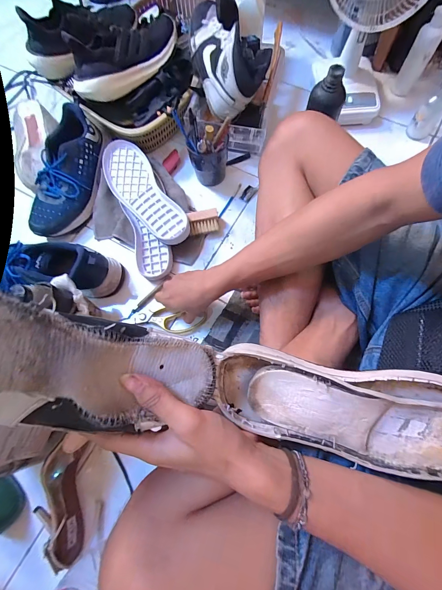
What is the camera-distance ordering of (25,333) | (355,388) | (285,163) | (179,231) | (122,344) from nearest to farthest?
(25,333) → (122,344) → (355,388) → (285,163) → (179,231)

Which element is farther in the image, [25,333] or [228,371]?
[228,371]

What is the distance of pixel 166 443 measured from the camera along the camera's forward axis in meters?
0.230

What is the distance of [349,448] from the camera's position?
0.285 m

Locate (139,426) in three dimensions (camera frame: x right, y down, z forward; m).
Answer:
(-0.063, 0.101, 0.215)

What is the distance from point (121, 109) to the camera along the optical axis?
59.3cm

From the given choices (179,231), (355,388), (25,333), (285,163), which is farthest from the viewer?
(179,231)

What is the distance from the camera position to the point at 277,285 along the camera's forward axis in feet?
1.405

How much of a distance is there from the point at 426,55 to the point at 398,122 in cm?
12.7

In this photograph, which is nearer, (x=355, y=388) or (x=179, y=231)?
(x=355, y=388)

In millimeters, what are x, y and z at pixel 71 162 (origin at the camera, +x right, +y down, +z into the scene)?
(-307, -272, 572)

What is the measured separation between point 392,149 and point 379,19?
256 millimetres

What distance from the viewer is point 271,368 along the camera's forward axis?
26.9 centimetres

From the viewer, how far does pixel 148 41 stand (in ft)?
1.866

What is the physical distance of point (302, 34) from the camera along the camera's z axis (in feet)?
2.544

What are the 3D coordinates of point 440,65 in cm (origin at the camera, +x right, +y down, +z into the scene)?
(56.3, -58.8, 71.3)

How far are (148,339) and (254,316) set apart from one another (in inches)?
12.37

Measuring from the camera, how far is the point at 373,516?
0.750ft

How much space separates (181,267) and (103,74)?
0.399 metres

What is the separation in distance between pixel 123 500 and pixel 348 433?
42.8 centimetres

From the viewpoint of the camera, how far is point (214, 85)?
1.783 feet

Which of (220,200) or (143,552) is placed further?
(220,200)

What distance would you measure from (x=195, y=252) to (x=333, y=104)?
388 mm
